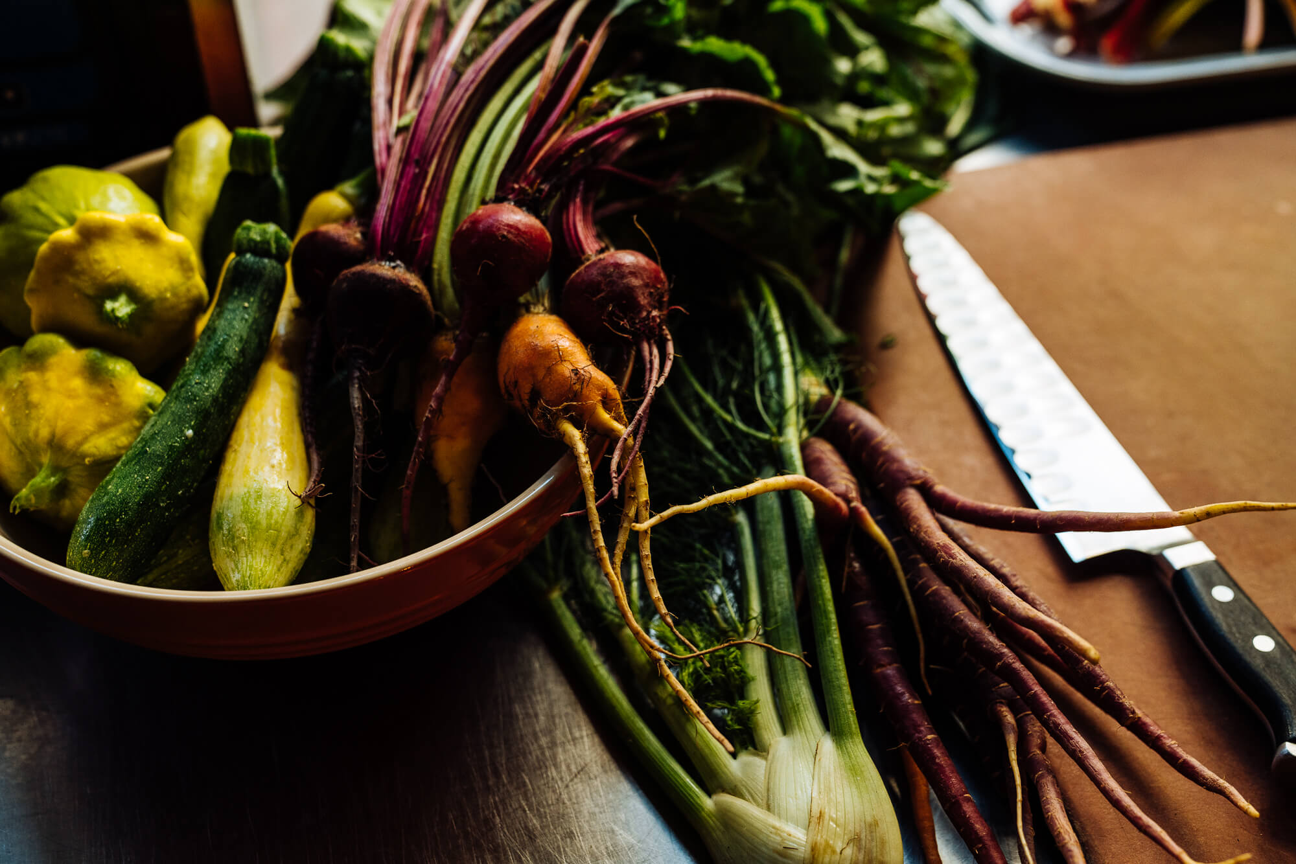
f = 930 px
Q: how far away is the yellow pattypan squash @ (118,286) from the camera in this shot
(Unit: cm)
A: Depth: 42.3 cm.
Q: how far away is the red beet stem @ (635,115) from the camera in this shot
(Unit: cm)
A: Depth: 48.4 cm.
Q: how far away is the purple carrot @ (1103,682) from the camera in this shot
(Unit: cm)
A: Depth: 37.6 cm.
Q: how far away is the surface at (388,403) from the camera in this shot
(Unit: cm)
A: Depth: 45.2 cm.
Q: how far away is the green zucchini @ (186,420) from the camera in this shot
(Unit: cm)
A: Depth: 40.4 cm.
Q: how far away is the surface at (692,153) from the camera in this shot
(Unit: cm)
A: Depth: 53.1 cm.
